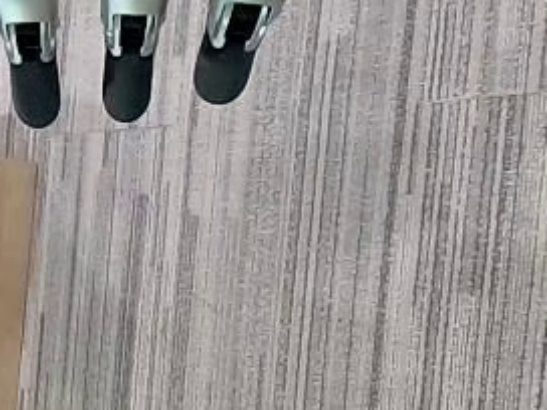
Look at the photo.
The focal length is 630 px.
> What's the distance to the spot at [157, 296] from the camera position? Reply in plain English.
From the viewpoint of this photo, the spot at [157, 296] is 78.8 centimetres away.
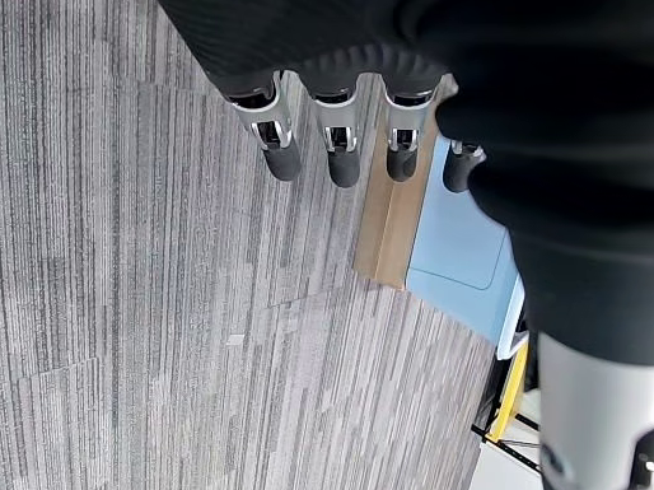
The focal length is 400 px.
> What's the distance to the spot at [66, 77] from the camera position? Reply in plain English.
From the viewpoint of this photo, the spot at [66, 77] is 50.5 centimetres away.
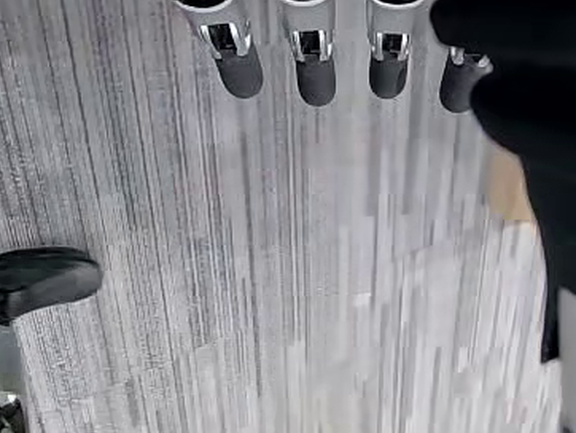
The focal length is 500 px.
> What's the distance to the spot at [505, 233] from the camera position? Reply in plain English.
From the viewpoint of this photo, the spot at [505, 233] is 109.2 centimetres away.
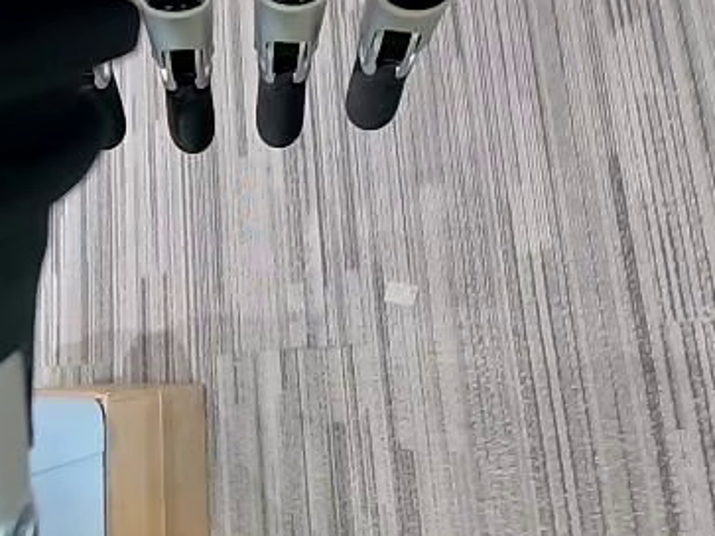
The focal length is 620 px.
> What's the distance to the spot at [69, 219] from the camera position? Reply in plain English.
From the viewpoint of this photo, the spot at [69, 219] is 103.1 centimetres away.
